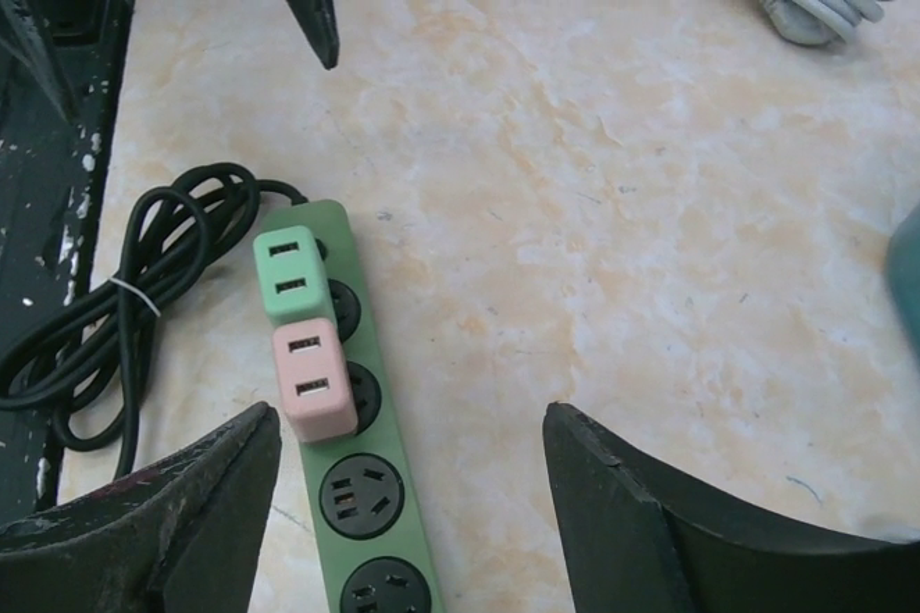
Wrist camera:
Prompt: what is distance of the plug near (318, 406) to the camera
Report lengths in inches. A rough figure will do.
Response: ~9 inches

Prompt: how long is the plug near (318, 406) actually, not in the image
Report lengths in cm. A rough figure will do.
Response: ~5 centimeters

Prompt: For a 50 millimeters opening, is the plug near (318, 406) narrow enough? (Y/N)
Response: Y

